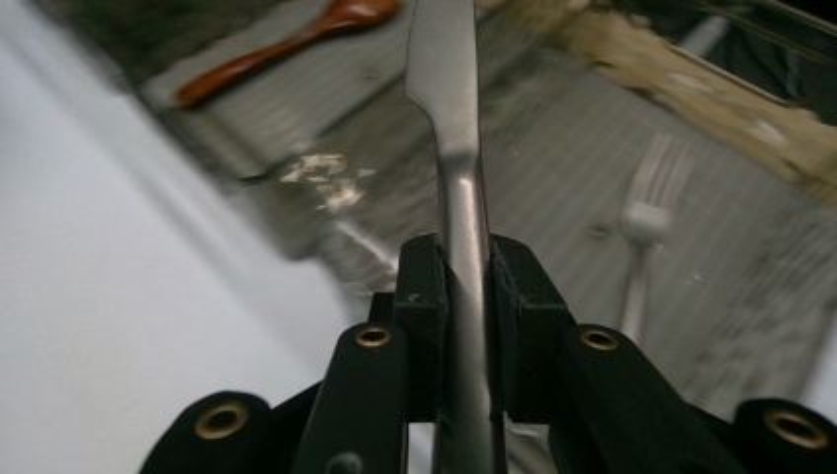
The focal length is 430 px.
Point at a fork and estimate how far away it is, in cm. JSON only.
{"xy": [664, 170], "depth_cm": 26.1}
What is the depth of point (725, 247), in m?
0.235
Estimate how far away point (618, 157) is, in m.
0.266
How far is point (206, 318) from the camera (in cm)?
21.5
